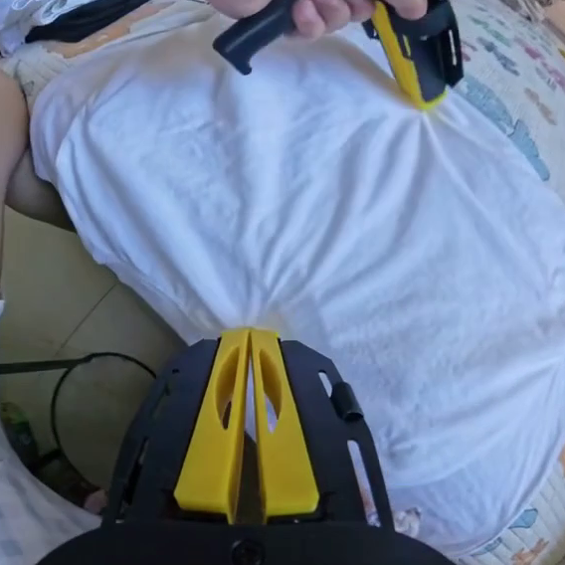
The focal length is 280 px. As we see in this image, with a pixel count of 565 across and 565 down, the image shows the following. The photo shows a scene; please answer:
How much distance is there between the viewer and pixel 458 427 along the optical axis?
0.590 ft

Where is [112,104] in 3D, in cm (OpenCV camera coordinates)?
(-16.2, -19.1, 22.6)

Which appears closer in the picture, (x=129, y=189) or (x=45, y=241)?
(x=129, y=189)

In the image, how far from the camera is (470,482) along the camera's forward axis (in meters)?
0.173

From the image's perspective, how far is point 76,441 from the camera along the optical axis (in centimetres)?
69.1

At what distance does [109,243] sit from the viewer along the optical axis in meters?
0.222

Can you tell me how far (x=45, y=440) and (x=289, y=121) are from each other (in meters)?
1.183

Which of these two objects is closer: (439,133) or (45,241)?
(439,133)

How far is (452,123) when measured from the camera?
242 millimetres

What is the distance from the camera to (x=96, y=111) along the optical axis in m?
0.225

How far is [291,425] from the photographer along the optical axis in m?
0.071

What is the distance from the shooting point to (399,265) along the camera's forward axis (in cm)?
20.6

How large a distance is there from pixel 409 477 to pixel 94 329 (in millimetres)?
935

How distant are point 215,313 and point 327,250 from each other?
0.311ft

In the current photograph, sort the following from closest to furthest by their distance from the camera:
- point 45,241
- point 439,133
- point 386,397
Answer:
1. point 386,397
2. point 439,133
3. point 45,241

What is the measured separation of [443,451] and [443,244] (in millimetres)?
166

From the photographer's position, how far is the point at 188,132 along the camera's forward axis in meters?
0.219

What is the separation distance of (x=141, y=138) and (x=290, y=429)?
26.0 centimetres

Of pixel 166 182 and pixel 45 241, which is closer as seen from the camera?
pixel 166 182

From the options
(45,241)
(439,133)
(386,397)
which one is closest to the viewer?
(386,397)

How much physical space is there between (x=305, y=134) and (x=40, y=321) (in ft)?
3.359

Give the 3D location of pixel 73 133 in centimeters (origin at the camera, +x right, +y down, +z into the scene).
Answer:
(-20.6, -16.7, 22.1)

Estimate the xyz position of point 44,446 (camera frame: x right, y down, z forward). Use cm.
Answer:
(-87.4, 55.8, 65.4)
